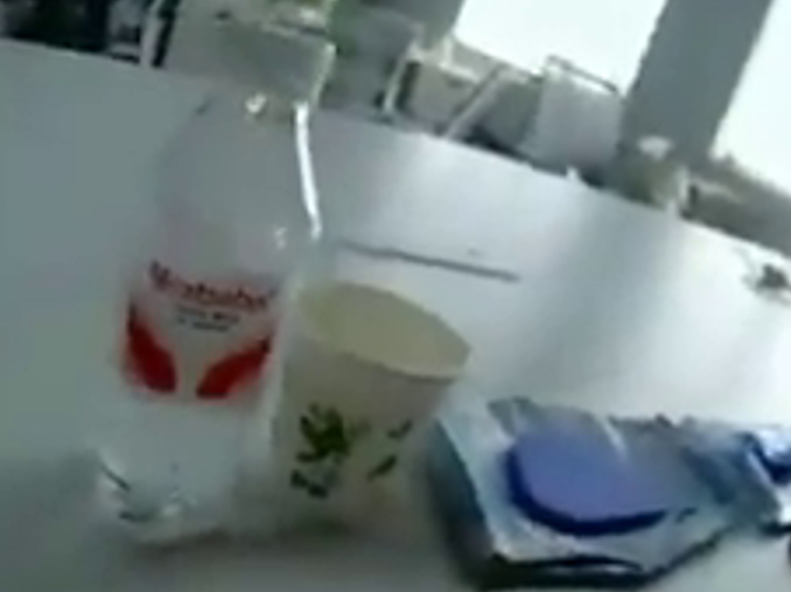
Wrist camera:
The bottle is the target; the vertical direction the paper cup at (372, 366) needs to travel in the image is up.
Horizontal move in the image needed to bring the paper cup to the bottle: left.
